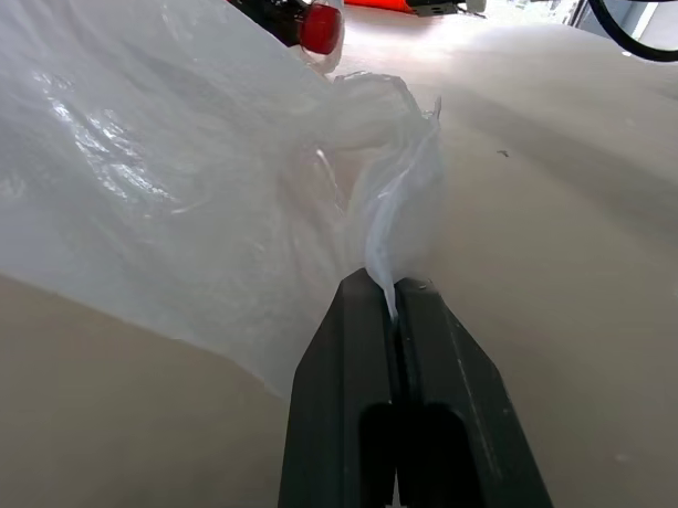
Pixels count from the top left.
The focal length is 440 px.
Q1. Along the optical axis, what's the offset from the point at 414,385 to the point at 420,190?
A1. About 2.7 centimetres.

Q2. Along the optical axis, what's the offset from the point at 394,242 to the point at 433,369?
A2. About -2.1 centimetres.

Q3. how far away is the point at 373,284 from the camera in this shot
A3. About 8.3 centimetres.

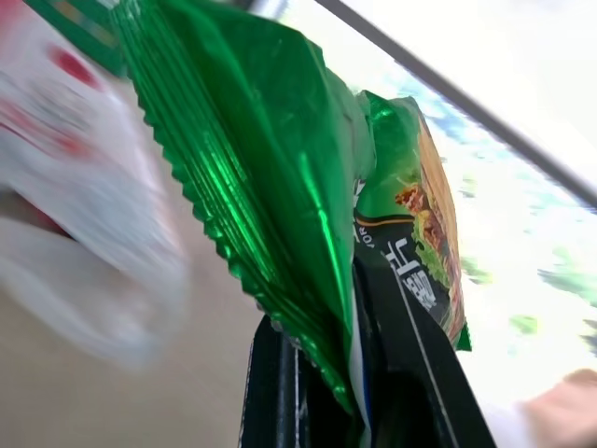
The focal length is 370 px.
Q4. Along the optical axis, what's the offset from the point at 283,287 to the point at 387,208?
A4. About 6.0 centimetres.

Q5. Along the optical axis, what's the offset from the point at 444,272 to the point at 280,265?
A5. About -7.3 centimetres.

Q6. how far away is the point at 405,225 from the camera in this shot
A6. About 12.3 centimetres.

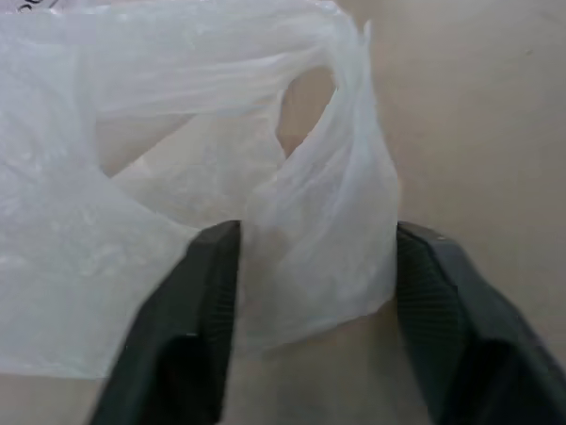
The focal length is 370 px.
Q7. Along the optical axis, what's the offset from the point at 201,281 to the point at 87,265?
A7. About 2.7 centimetres.

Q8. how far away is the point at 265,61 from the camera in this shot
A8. About 12.3 centimetres.

